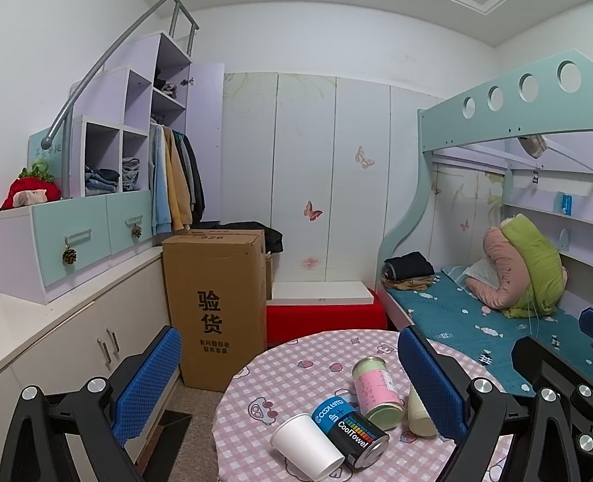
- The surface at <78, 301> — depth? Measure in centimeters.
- 59.1 cm
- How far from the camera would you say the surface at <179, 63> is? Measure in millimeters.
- 1458 mm
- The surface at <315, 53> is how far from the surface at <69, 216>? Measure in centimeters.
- 181.1 cm
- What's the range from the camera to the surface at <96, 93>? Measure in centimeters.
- 84.4 cm
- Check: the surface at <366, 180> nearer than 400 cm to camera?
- Yes
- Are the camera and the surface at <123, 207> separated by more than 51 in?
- No
